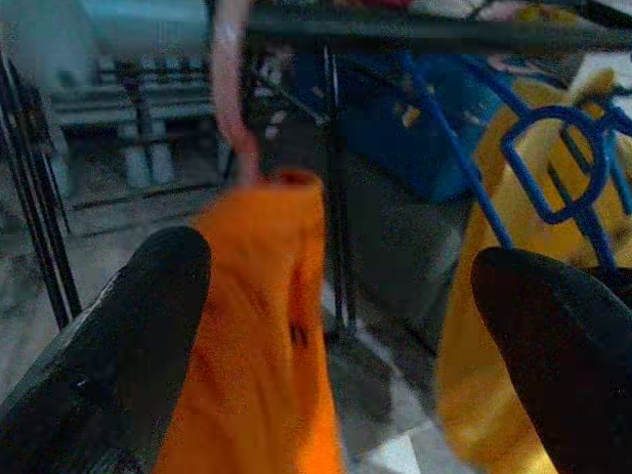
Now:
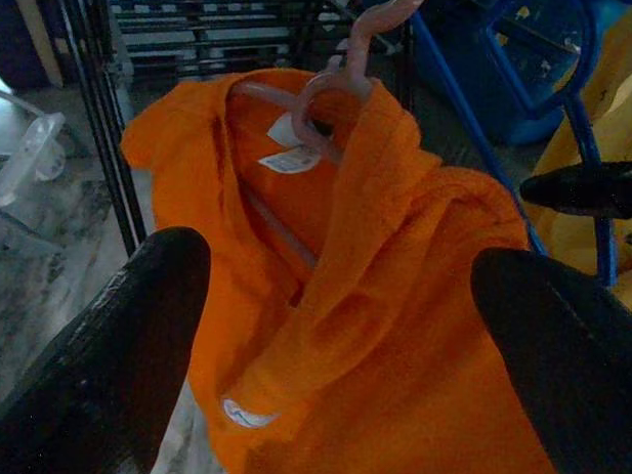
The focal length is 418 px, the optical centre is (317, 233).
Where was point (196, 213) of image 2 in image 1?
hidden
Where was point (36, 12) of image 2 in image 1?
out of view
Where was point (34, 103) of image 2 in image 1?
out of view
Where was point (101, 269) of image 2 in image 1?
[33, 349]
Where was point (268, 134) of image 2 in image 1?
hidden
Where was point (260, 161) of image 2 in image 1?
hidden
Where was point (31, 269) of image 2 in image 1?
out of view
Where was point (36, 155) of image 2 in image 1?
out of view
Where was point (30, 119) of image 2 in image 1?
out of view
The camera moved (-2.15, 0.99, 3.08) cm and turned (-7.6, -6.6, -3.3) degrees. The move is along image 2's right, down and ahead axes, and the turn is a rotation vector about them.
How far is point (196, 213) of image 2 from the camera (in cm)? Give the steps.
Same point in image 1: hidden, so can't triangulate
Estimated depth ≈ 19.4 cm
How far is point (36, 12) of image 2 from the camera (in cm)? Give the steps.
Same point in image 1: out of view, so can't triangulate
Estimated depth ≈ 106.7 cm
